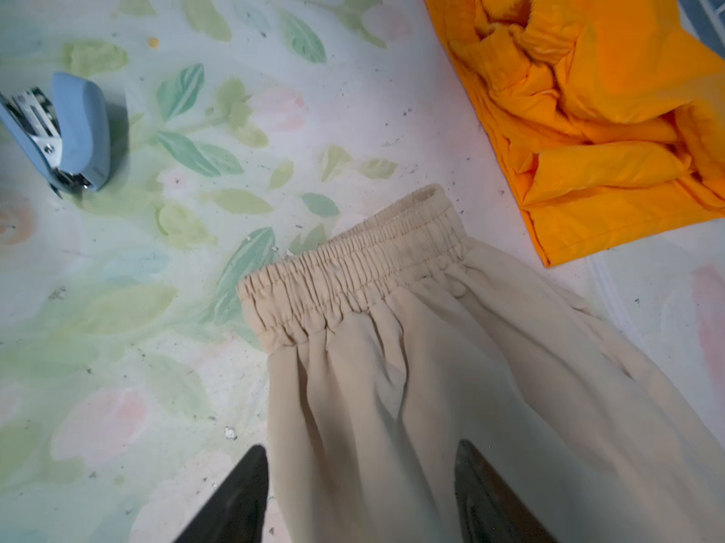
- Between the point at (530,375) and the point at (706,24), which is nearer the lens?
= point at (530,375)
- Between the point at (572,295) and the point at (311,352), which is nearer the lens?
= point at (311,352)
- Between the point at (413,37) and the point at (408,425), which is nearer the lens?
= point at (408,425)
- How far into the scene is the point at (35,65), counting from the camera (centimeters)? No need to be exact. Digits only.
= 19
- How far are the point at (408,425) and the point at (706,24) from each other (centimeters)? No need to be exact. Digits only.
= 58
